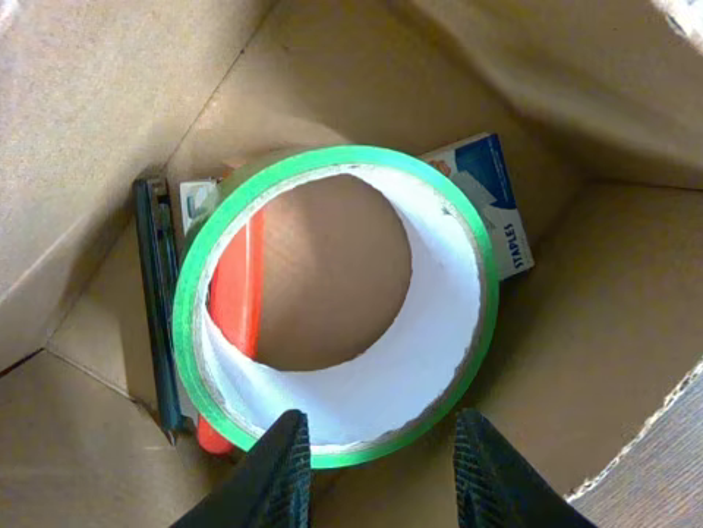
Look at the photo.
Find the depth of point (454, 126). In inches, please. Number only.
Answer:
6.8
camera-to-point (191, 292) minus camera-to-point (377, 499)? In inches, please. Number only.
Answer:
-1.7
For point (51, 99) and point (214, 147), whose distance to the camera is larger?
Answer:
point (214, 147)
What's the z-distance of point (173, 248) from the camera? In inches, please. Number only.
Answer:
6.8
